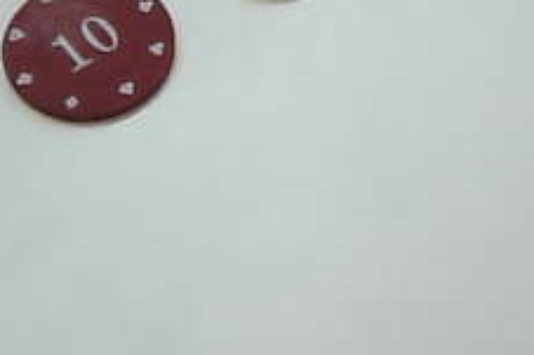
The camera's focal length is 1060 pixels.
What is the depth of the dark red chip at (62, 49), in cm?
23.8
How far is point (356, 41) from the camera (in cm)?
24.6
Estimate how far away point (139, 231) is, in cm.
22.2
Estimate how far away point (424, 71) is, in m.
0.241
